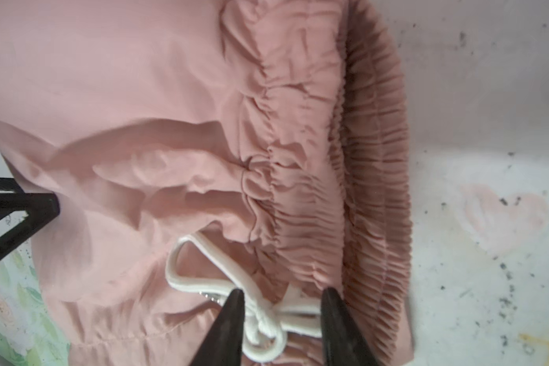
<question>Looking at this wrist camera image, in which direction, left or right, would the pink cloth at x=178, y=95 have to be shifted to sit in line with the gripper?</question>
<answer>Right</answer>
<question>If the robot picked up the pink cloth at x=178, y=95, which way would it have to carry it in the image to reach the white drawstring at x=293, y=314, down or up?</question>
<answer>Down</answer>
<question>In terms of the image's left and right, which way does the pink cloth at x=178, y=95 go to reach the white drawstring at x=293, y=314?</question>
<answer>Right</answer>
